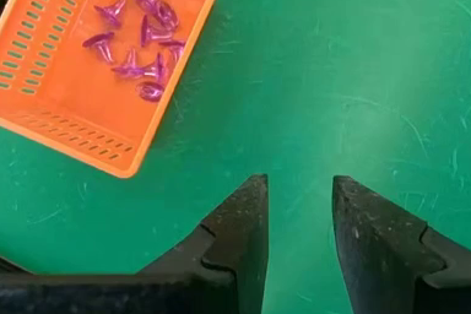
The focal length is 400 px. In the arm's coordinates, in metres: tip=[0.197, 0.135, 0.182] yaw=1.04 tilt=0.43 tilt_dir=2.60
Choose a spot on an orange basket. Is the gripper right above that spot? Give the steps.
Orange basket: pixel (45, 90)
Going straight down, the gripper lands at: (279, 169)
Gap right in the image: about -0.170 m
Gap up in the image: about 0.058 m
Image right, in the arm's axes = (cos(yaw), sin(yaw)) = (cos(1.04), sin(1.04)) = (0.506, 0.862)
Image up, in the arm's axes = (-sin(yaw), cos(yaw)) = (-0.862, 0.506)
Move = gap right * image right + gap up * image up = -0.170 * (0.506, 0.862) + 0.058 * (-0.862, 0.506) = (-0.136, -0.117) m
Goal = tip + move = (0.197, 0.135) + (-0.136, -0.117) = (0.061, 0.018) m
Distance to move = sqrt((-0.136)^2 + (-0.117)^2) = 0.179 m
Lined up (within 0.02 m)? 0.179 >= 0.02, so no
